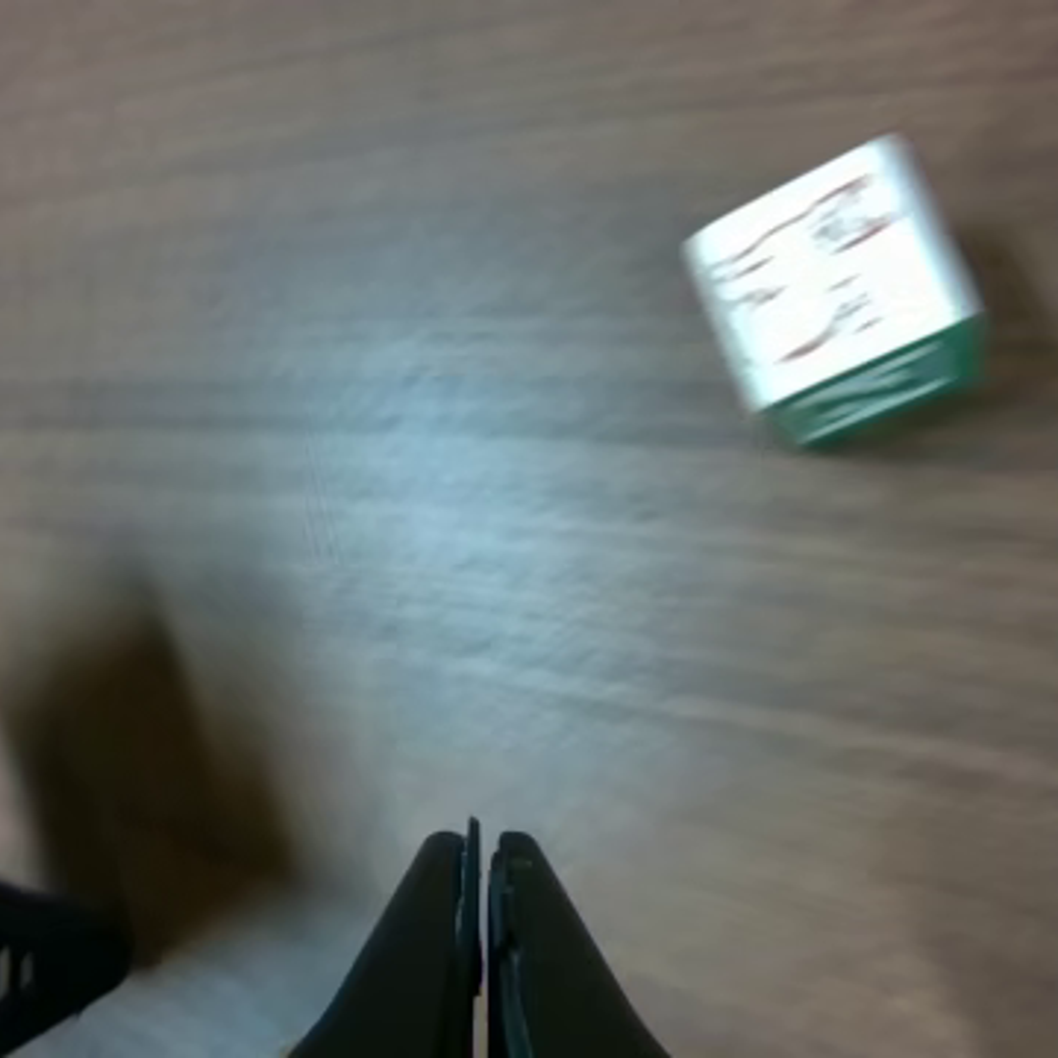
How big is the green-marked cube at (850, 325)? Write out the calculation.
Actual span ≈ 3.9 cm
Edges: (785, 190), (892, 412)
Apparent span = √((892 - 785)² + (412 - 190)²) = 246 px
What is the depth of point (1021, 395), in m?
0.151
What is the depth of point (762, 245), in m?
0.140
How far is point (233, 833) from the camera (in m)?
0.210
